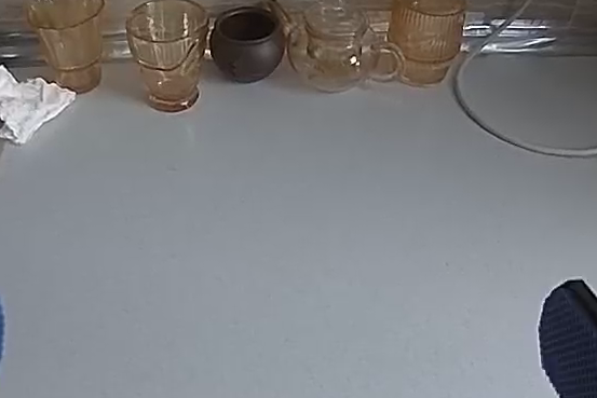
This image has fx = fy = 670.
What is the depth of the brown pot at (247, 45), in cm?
66.1
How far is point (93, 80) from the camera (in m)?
0.647
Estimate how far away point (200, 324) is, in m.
0.452
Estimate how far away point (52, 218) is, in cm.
52.3
